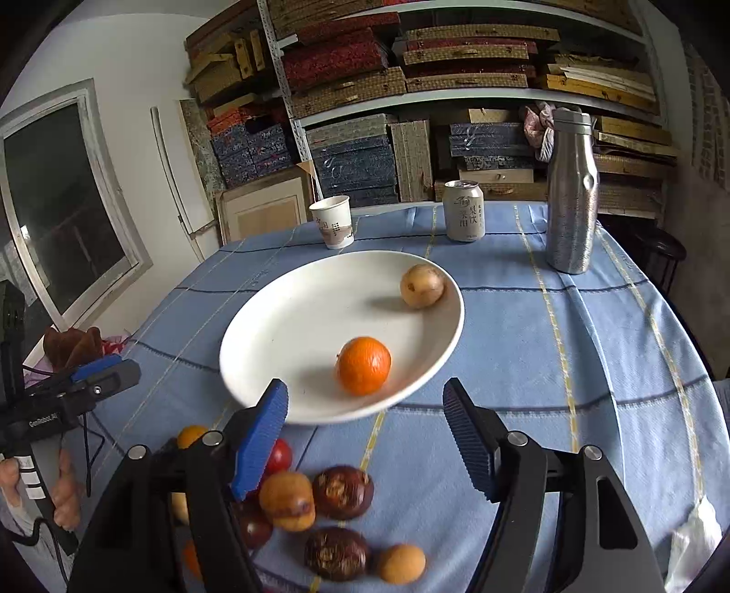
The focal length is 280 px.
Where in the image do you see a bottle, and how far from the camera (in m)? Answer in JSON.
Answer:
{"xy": [573, 192], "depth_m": 0.246}

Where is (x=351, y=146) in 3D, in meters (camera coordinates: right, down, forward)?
(-0.076, -0.774, 1.161)

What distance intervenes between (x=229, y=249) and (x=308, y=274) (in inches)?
15.56

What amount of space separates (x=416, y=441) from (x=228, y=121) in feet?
5.885

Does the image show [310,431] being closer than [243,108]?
Yes

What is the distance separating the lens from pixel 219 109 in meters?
1.174

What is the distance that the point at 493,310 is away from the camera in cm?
28.3

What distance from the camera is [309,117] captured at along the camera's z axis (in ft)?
3.556

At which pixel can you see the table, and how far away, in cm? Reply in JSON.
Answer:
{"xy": [570, 347], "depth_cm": 21.6}

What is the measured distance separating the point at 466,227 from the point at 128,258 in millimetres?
1505

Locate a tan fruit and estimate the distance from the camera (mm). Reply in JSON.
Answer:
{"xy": [422, 286], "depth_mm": 276}

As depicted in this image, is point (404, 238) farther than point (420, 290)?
Yes

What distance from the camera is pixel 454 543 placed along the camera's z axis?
0.406ft

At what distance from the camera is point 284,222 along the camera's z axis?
4.367ft

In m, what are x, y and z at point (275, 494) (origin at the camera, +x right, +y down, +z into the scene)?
(-0.055, 0.110, 0.137)

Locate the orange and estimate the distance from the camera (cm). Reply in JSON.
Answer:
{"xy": [364, 372], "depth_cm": 20.1}

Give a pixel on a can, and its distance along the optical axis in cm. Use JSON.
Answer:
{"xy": [464, 210], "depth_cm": 38.1}

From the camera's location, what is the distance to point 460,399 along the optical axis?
94 mm

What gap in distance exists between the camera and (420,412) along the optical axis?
0.211m

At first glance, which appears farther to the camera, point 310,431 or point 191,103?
point 191,103

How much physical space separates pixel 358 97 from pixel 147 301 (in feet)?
4.538

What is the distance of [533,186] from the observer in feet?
3.326

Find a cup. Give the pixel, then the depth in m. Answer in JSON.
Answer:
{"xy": [333, 221], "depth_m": 0.464}
